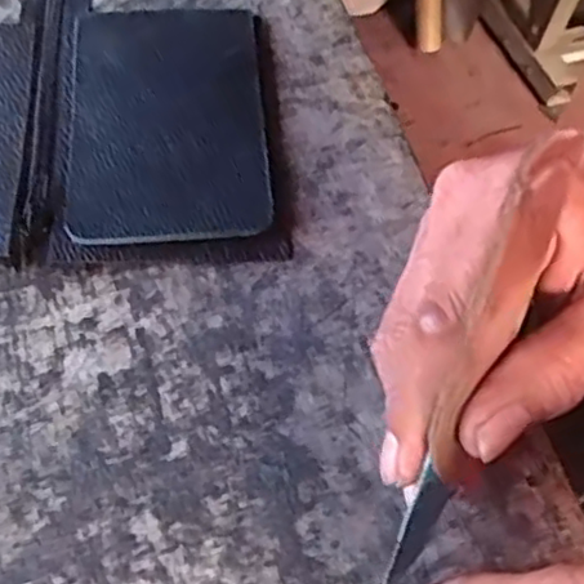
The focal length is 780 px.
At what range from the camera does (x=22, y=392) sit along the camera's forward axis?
262mm

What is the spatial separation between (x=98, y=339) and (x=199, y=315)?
3.7cm

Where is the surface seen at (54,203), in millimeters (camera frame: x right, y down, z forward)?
(-92, -34, 298)

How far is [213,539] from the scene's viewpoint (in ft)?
0.785

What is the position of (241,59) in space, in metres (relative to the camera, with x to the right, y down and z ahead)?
(-0.022, -0.100, 0.345)

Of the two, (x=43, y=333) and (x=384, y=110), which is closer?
(x=43, y=333)

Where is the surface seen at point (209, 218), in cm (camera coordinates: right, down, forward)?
(-3.1, -2.8, 29.5)

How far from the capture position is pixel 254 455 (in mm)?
255

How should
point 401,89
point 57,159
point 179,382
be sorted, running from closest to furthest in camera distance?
point 179,382 < point 57,159 < point 401,89

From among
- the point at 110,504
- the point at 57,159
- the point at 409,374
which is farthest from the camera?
the point at 57,159

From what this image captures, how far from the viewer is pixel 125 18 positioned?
0.360m

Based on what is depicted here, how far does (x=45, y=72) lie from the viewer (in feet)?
1.116

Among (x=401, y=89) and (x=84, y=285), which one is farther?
(x=401, y=89)

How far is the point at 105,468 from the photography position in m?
0.249

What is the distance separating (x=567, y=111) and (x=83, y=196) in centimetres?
139.8

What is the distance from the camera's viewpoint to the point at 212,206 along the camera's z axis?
0.978ft

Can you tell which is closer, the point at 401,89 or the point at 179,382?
the point at 179,382

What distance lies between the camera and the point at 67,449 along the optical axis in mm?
252

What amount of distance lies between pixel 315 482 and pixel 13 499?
3.84 inches

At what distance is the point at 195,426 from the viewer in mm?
260

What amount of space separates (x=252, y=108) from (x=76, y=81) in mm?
77

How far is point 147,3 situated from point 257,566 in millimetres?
265

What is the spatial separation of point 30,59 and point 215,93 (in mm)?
86
